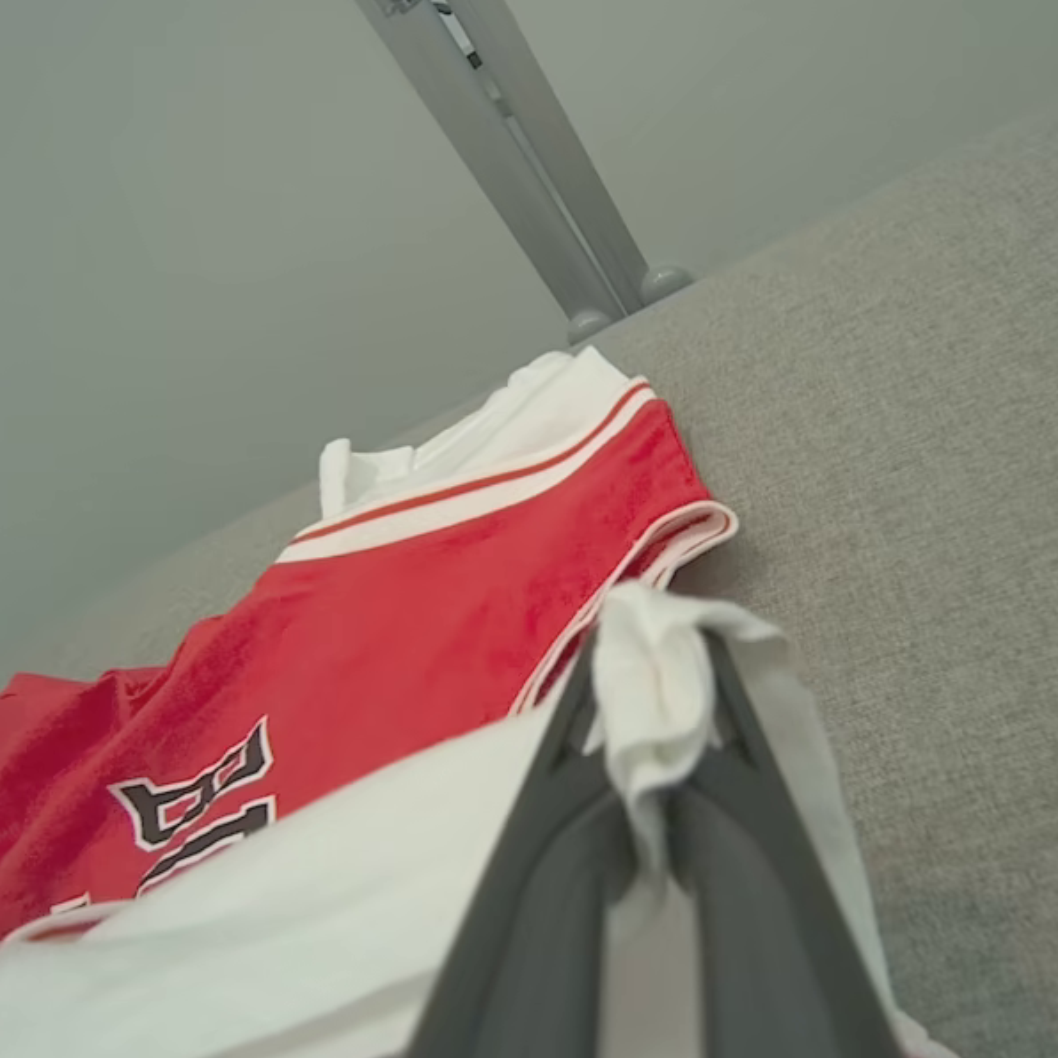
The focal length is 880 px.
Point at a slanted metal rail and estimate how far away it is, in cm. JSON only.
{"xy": [497, 130], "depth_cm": 59.2}
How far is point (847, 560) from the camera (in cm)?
22.0
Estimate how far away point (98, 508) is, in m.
0.80
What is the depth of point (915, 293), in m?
0.28
